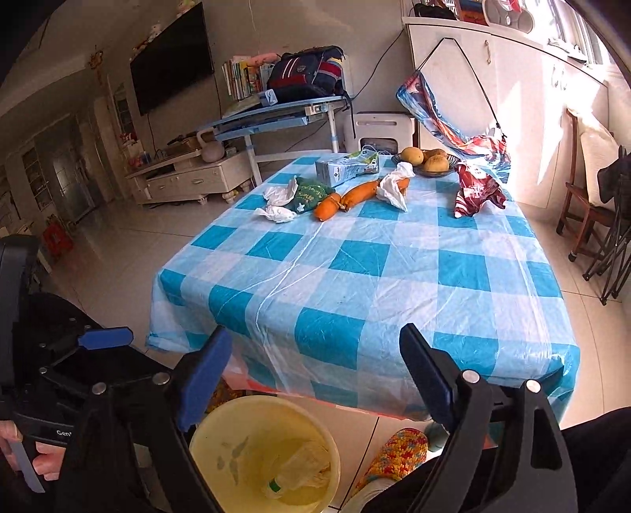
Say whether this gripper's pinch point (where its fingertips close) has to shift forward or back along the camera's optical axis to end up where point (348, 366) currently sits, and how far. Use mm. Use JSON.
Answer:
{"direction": "forward", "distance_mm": 66}

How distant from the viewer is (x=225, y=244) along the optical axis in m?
0.32

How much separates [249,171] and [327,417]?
5.280 feet

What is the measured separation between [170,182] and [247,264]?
77.17 inches

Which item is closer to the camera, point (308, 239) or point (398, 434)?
point (308, 239)

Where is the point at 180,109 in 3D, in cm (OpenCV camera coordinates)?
(-122.6, -140.4, 162.2)

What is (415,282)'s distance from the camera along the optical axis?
0.704 ft

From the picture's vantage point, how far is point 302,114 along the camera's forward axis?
953 millimetres

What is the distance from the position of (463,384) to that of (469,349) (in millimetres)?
108

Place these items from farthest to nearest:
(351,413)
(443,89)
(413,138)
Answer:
1. (413,138)
2. (443,89)
3. (351,413)

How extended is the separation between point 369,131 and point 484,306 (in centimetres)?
115.3

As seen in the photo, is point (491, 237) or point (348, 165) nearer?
point (491, 237)

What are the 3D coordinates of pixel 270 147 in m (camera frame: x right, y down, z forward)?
(-0.323, -0.841, 1.583)

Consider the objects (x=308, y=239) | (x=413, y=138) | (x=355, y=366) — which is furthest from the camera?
(x=413, y=138)

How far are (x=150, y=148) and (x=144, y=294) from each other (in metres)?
2.12

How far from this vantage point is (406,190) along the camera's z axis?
1.214 feet

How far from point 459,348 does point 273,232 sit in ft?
0.87

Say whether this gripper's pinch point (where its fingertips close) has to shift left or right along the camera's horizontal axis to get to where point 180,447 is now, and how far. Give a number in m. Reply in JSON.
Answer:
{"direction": "left", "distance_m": 0.035}

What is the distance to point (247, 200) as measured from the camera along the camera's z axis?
432mm

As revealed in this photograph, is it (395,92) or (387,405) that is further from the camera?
(395,92)

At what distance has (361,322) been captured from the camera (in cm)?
19.0

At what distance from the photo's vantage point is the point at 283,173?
52.3cm

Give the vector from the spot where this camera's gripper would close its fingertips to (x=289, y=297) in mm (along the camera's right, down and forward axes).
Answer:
(-26, -6, 95)

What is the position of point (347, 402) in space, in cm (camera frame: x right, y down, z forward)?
(3.8, 16.6, 25.7)

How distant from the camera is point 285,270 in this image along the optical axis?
25.8 centimetres

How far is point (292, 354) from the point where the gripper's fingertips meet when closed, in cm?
11.3

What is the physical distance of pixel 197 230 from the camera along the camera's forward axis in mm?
1383
